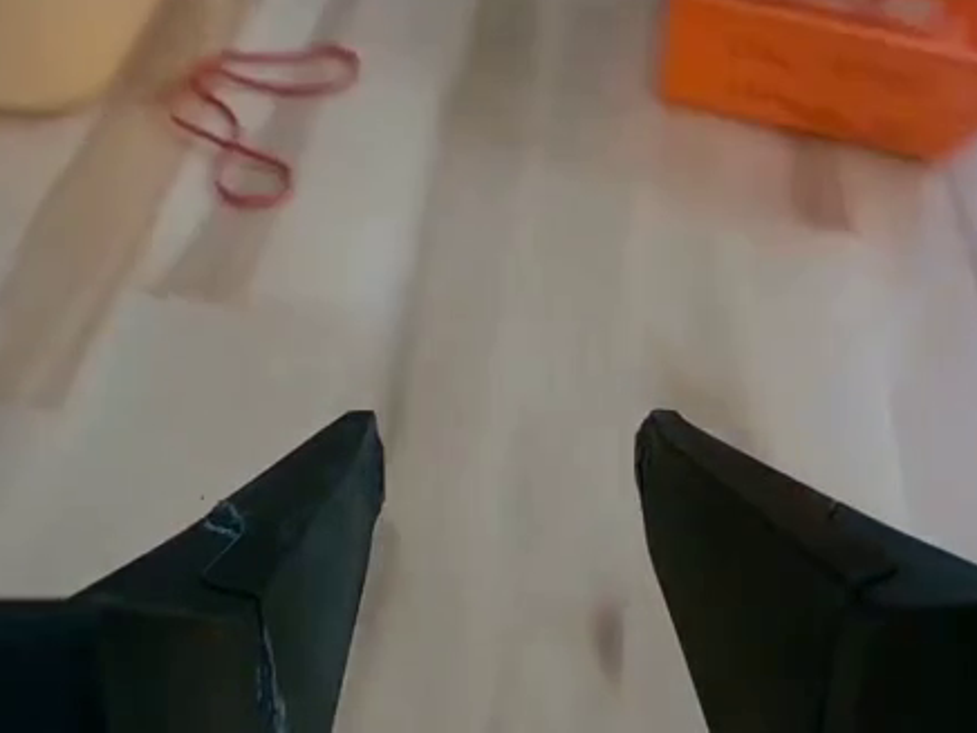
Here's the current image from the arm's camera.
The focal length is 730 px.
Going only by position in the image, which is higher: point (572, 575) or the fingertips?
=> The fingertips
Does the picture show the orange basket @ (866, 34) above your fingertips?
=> Yes
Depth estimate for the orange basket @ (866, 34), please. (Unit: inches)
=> 10.3in
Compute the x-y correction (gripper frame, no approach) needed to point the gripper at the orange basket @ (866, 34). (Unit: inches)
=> Right: 5.5in, then up: 2.5in
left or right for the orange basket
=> Right
